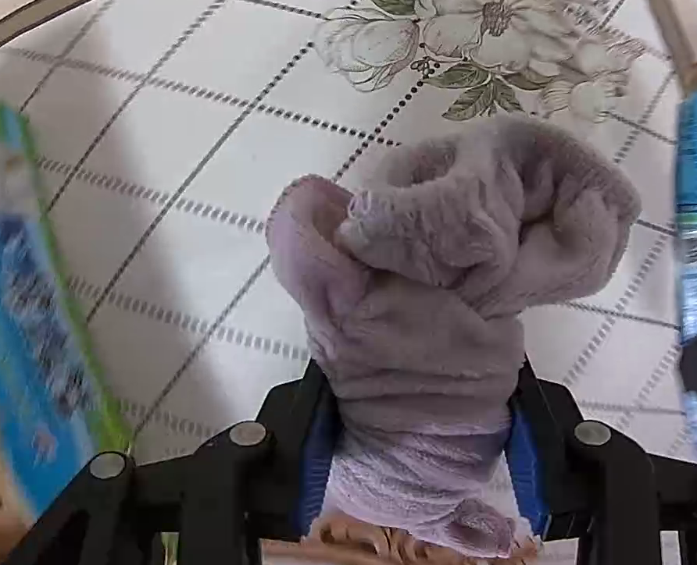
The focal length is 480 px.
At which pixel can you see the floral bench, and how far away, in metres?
[225,124], 0.224 metres

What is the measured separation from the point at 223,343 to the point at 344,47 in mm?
162

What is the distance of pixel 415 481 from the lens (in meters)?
0.10

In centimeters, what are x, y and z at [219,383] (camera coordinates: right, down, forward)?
(-6.7, 5.3, 23.7)

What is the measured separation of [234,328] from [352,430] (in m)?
0.14

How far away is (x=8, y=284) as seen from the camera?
6.32 inches

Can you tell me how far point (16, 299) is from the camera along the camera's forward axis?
0.537ft

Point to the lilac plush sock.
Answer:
(452, 264)

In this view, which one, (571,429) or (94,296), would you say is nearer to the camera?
(571,429)

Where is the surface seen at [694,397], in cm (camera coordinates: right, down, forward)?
(11.7, 4.5, 13.2)

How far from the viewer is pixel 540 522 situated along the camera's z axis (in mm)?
69

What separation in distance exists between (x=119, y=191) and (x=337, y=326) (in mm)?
181

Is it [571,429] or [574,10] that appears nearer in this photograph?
[571,429]

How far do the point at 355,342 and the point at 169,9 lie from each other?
0.22m

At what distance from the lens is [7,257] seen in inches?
6.53

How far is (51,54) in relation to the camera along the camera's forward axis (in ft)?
0.70

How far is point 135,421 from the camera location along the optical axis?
23.7 cm

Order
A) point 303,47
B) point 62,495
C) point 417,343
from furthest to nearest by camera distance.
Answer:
point 303,47
point 417,343
point 62,495

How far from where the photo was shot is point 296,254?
9.5cm
